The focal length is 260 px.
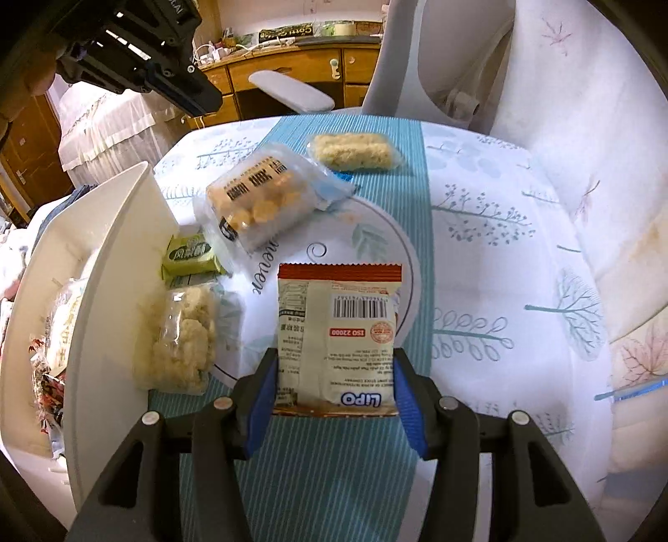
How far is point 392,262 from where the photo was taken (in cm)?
20.5

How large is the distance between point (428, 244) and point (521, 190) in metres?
0.188

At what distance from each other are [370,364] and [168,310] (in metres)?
0.149

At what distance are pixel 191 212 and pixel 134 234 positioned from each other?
110mm

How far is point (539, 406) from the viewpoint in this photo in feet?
0.420

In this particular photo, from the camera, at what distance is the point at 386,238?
8.60 inches

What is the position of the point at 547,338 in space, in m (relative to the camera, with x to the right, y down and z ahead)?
(0.182, 0.054, 0.156)

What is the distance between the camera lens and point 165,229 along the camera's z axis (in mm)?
206

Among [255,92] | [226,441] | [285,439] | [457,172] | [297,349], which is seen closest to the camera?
[226,441]

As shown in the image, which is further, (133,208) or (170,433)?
(133,208)

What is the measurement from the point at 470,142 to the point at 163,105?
141.9cm

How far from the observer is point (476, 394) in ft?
0.468

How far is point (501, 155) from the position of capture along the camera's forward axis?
29.9 cm

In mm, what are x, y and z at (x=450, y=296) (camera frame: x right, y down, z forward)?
(91, 19, 185)

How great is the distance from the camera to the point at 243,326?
182 millimetres

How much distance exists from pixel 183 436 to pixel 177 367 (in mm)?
99

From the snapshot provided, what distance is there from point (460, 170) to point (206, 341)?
32.4 centimetres

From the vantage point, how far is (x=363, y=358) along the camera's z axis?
0.113m

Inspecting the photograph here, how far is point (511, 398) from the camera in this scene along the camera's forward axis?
136 millimetres

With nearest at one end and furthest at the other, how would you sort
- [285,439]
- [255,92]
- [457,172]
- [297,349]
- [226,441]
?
[226,441]
[297,349]
[285,439]
[457,172]
[255,92]

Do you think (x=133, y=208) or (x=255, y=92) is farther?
(x=255, y=92)

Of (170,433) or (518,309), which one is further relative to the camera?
(518,309)

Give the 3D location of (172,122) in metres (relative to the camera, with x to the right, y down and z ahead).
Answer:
(-0.861, -0.820, 1.002)
